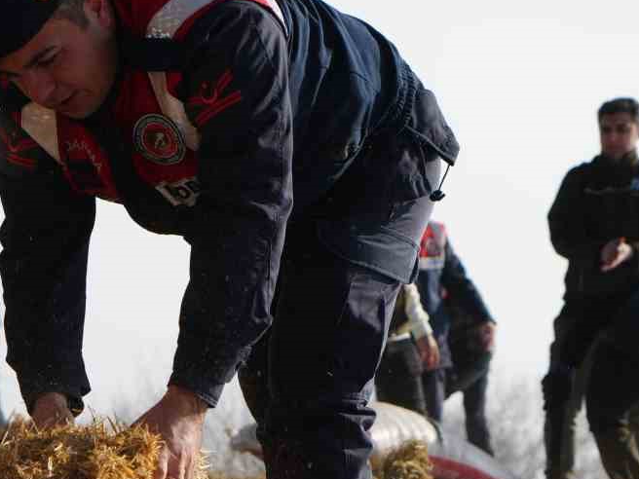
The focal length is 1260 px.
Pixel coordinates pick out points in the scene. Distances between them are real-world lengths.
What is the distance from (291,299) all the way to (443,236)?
610cm

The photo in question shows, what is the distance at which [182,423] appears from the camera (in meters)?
3.10

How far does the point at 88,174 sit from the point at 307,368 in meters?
0.87

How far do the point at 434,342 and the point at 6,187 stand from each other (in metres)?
5.62

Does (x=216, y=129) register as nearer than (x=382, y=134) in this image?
Yes

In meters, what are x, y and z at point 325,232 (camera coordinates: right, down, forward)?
(0.02, -0.02, 3.77)

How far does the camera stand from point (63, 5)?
3.31 metres

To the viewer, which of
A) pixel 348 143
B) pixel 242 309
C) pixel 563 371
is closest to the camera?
pixel 242 309

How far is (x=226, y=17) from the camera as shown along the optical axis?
3339mm

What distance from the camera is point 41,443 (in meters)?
3.12

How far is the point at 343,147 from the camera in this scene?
375 cm

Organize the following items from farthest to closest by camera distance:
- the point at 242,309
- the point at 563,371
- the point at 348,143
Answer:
1. the point at 563,371
2. the point at 348,143
3. the point at 242,309

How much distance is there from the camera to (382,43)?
421 cm

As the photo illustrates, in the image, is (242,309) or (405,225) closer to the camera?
(242,309)

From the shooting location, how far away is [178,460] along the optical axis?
3.05 meters

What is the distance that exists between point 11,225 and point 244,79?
1097 millimetres

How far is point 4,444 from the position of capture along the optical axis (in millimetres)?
3198

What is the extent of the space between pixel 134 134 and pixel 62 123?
25cm

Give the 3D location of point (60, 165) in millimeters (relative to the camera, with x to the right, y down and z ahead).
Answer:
(-789, -231, 3830)

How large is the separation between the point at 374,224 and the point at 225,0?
2.85 feet

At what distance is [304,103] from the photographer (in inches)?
145

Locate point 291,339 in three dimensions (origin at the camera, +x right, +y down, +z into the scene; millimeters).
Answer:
(-83, 297, 3782)

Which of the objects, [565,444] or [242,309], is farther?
[565,444]
